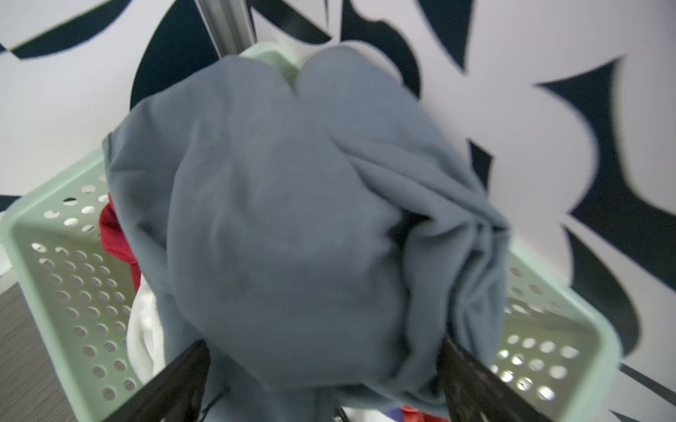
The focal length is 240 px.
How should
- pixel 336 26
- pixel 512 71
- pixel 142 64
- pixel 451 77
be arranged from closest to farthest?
pixel 512 71
pixel 451 77
pixel 336 26
pixel 142 64

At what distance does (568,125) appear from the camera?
0.343ft

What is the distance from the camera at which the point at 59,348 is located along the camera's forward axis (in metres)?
0.14

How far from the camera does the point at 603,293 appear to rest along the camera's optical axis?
136 mm

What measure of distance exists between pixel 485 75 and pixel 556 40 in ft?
0.09

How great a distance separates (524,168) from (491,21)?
73 millimetres

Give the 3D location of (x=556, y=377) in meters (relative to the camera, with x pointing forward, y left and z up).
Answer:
(0.145, -0.143, -0.095)

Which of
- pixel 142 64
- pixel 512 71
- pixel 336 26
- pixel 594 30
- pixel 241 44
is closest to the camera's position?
pixel 594 30

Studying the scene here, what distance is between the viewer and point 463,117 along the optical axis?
0.459 feet

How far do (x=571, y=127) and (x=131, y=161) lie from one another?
22.6cm

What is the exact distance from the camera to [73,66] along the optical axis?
0.606 feet

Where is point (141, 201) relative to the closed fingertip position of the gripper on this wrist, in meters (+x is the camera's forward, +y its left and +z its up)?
(0.039, 0.102, 0.057)

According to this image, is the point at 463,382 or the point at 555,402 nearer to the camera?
the point at 463,382

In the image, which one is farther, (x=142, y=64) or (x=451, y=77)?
(x=142, y=64)

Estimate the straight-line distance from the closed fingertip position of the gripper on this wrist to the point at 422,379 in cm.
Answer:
3.8

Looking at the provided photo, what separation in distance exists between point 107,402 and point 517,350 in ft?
0.88

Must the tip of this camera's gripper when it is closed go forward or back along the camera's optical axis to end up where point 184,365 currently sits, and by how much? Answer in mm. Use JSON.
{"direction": "back", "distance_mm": 19}

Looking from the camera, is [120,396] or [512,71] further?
[120,396]

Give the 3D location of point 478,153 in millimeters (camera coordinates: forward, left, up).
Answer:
(146, -95, 34)

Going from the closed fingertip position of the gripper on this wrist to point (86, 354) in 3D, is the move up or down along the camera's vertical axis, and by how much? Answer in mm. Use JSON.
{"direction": "down", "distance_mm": 31}

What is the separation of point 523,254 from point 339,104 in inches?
5.90

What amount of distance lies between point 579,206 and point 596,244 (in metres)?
0.02

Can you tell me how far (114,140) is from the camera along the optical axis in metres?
0.15

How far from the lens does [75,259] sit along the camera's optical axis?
184 mm

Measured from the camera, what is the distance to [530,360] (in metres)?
0.16

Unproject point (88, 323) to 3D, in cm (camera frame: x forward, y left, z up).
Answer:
(15.8, 15.8, -6.9)

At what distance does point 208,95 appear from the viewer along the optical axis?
0.15 m
